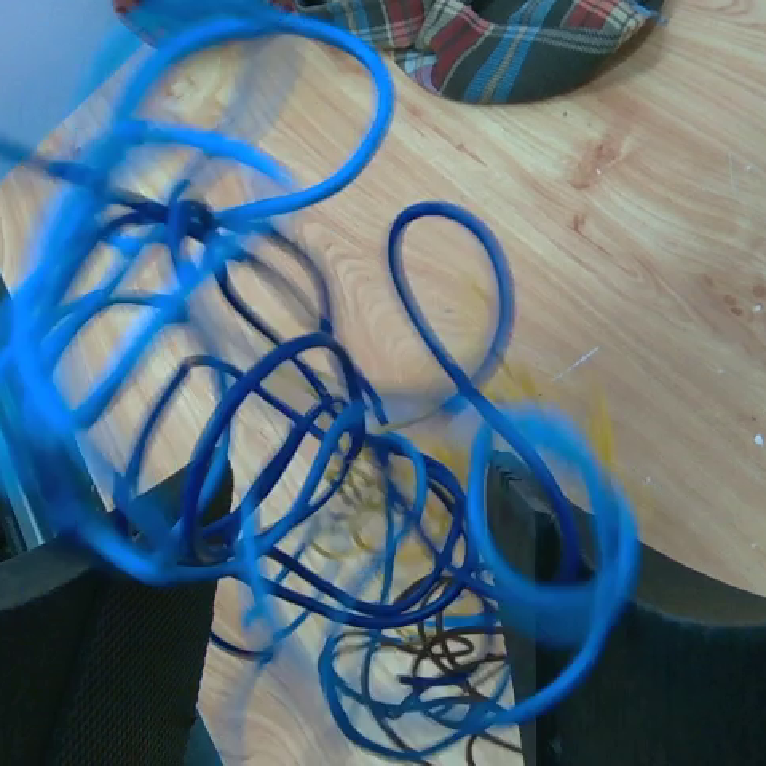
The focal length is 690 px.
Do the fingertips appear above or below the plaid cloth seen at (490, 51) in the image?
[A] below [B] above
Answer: [A]
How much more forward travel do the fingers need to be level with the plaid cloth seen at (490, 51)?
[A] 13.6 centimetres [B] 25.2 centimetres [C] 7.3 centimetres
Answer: [B]
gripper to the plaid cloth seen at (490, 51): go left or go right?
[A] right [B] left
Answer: [A]
